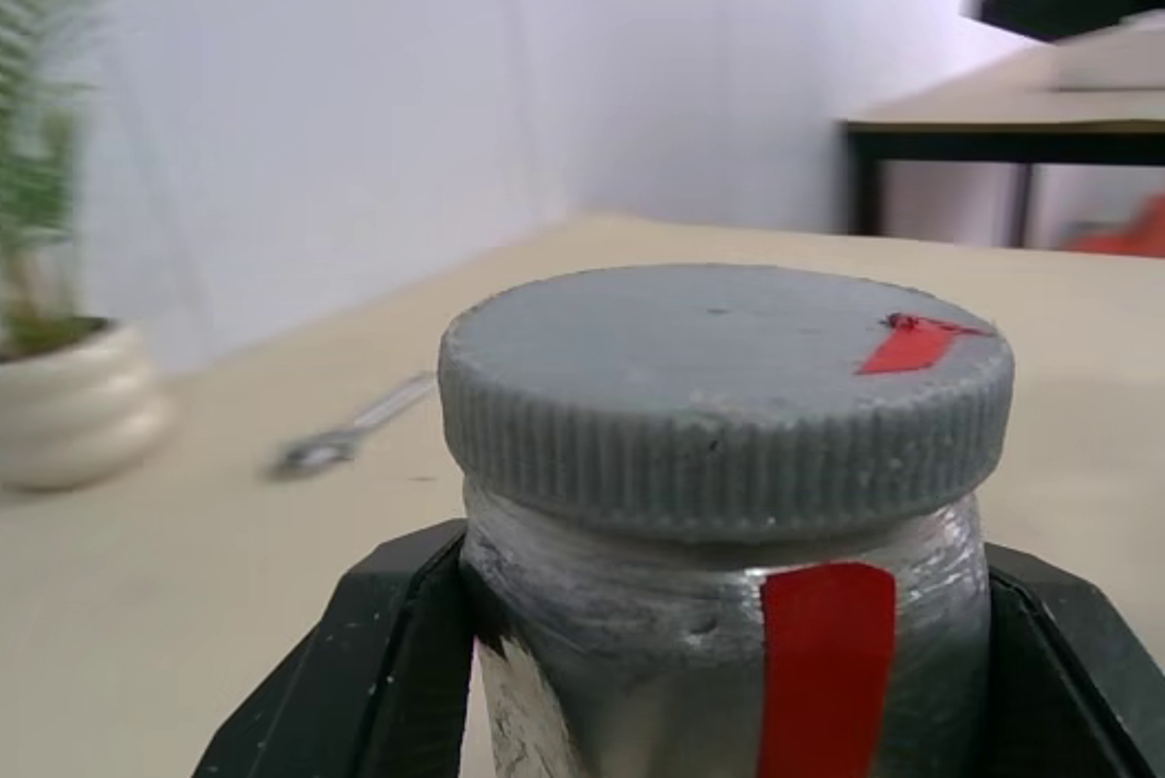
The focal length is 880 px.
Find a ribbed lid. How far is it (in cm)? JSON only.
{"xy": [692, 404], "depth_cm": 6.1}
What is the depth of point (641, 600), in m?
0.066
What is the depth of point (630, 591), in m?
0.066
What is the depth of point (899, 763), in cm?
7.3
